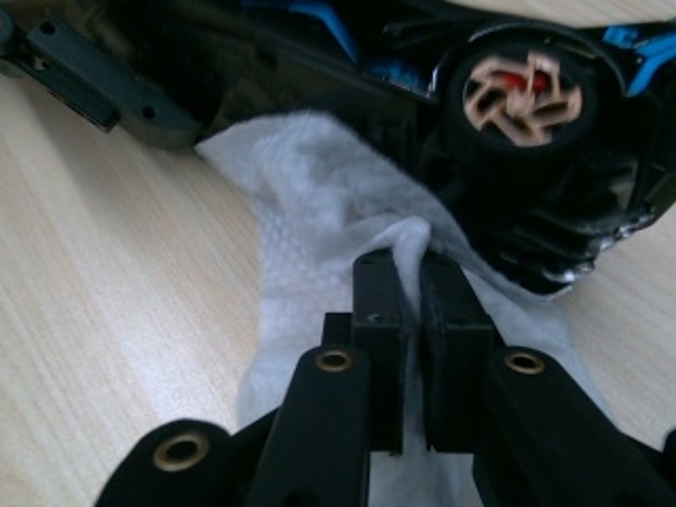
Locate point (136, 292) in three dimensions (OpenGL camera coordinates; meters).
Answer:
(-0.057, -0.011, -0.132)

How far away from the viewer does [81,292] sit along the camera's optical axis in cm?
13.3

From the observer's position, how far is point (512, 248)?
10.1 centimetres

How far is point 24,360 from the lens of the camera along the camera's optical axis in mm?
125

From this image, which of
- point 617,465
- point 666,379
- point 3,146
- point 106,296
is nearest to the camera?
point 617,465

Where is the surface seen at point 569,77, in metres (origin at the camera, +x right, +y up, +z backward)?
(0.036, 0.028, -0.071)

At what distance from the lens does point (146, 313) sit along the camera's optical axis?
0.13 metres

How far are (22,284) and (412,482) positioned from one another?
123 mm

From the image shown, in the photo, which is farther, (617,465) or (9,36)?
(9,36)

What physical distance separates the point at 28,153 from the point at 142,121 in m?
0.06

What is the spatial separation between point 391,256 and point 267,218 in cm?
4.6

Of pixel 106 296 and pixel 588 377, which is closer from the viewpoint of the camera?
pixel 588 377

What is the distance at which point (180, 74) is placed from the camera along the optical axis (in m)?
0.14

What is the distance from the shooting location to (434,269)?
0.302 feet

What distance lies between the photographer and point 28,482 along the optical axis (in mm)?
111

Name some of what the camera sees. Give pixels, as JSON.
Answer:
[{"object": "car", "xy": [543, 127]}]

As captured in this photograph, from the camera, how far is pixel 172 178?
5.88 inches
